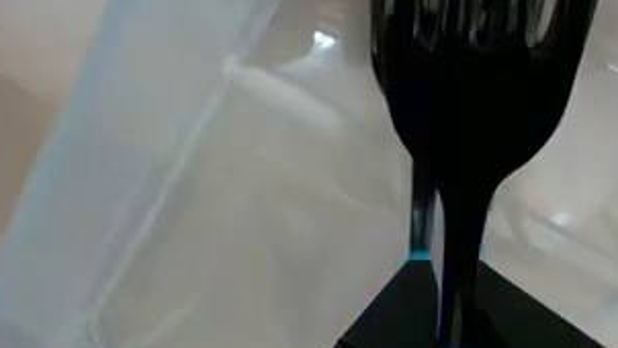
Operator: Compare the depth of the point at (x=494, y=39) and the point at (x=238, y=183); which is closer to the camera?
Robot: point at (x=494, y=39)
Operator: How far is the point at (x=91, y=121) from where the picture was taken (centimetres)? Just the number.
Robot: 16.7
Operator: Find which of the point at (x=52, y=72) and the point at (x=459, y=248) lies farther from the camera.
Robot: point at (x=52, y=72)
